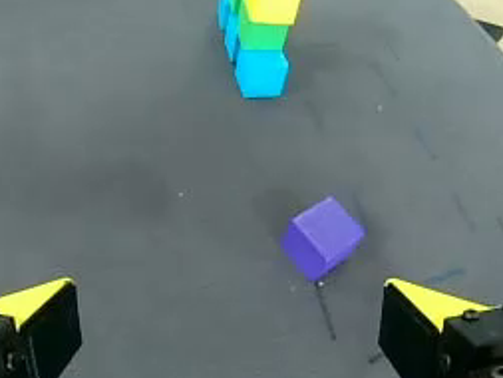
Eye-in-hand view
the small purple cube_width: 1.5 inches.
